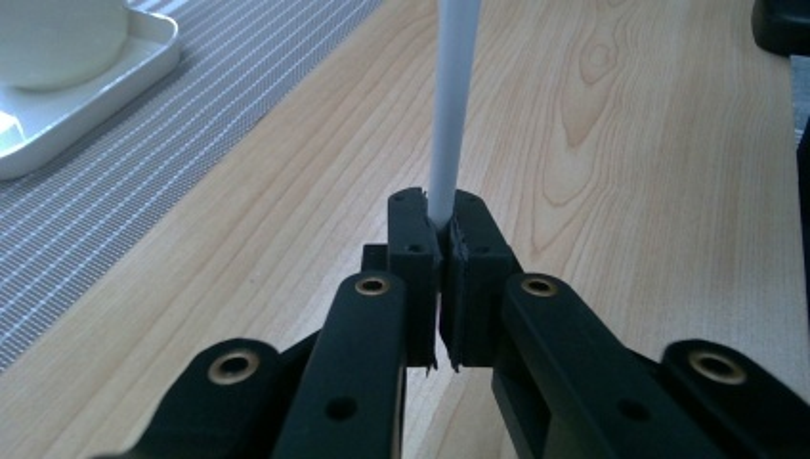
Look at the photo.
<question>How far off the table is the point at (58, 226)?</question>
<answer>0.0 centimeters</answer>
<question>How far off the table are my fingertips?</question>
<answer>6.2 centimeters</answer>
